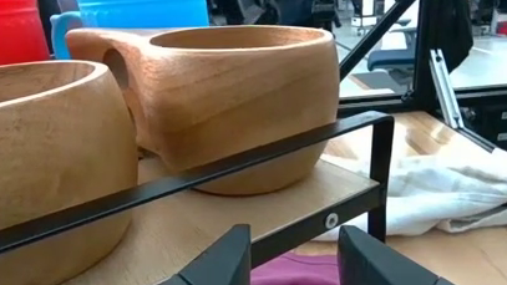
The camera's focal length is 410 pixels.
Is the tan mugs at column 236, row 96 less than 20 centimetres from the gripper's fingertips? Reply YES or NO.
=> YES
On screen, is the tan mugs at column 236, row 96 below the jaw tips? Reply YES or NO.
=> NO
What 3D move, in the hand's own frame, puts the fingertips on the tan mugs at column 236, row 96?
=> left: 2.1 centimetres / up: 3.2 centimetres / forward: 5.3 centimetres
